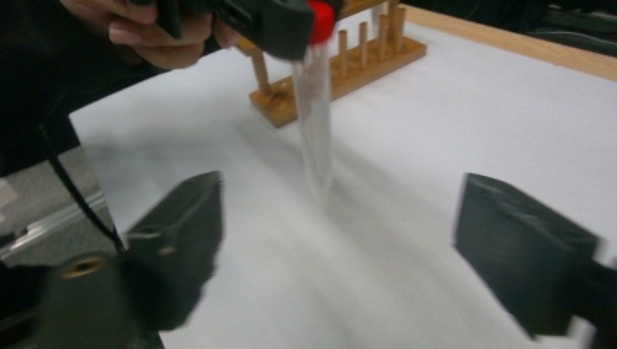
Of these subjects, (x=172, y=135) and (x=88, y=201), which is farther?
(x=88, y=201)

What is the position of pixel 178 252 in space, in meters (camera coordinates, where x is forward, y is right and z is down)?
(0.066, -0.027, 0.016)

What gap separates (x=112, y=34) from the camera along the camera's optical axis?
0.170 meters

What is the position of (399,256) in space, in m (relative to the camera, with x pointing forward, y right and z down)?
(0.237, 0.069, 0.062)

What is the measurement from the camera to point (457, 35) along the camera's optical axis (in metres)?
0.499

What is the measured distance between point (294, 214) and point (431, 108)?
20.1 cm

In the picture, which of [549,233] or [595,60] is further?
[595,60]

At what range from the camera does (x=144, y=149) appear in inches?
14.26

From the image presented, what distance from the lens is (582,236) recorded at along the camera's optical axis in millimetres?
60

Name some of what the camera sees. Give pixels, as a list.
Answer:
- held tube [313, 121]

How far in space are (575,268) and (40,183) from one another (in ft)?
5.507

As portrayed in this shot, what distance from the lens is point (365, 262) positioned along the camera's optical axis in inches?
9.33

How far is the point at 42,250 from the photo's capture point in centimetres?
110.3

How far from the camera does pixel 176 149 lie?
1.168ft

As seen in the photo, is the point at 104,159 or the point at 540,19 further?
the point at 540,19

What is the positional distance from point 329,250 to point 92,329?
208mm

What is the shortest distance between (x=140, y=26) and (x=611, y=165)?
0.373 metres

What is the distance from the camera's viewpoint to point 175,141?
36.6 centimetres
